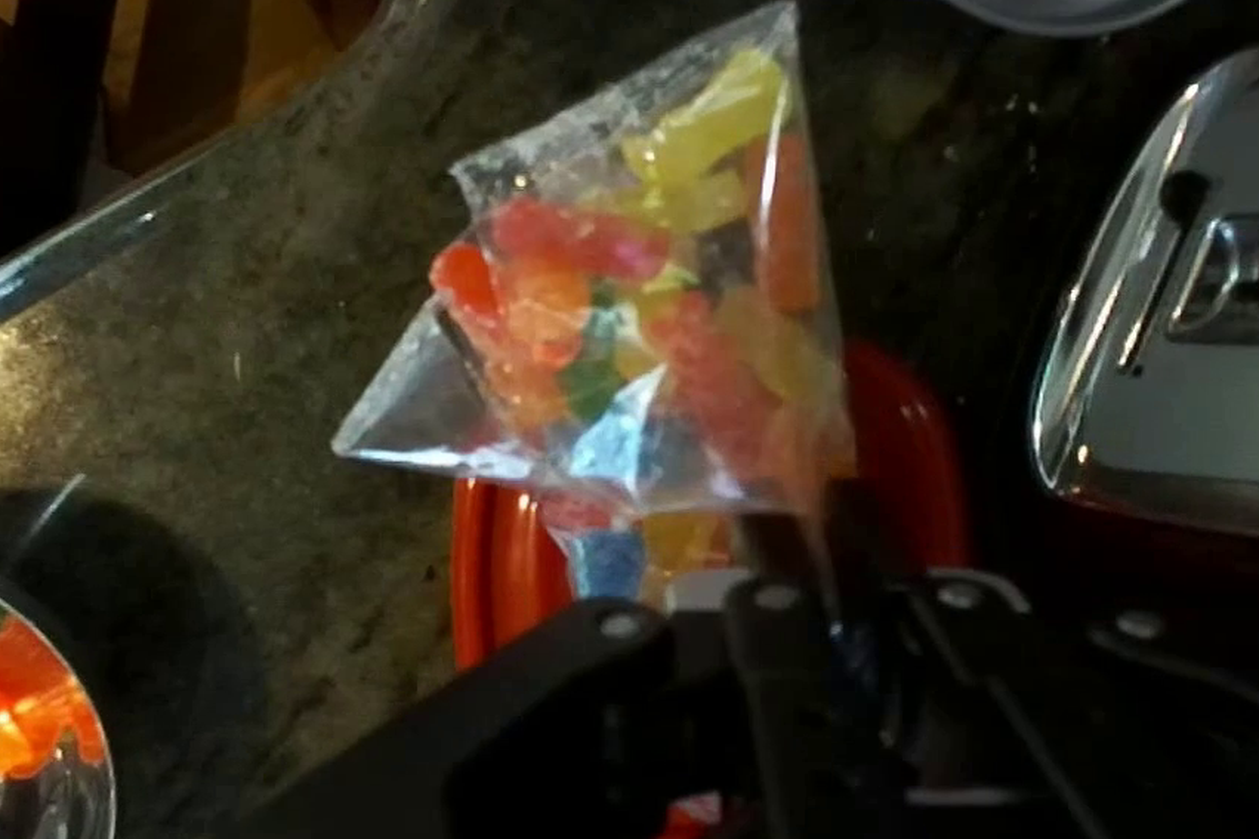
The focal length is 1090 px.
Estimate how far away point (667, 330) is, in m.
0.168
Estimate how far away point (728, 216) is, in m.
0.169
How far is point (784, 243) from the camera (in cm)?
16.7
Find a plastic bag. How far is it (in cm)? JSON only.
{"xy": [611, 373], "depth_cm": 17.0}
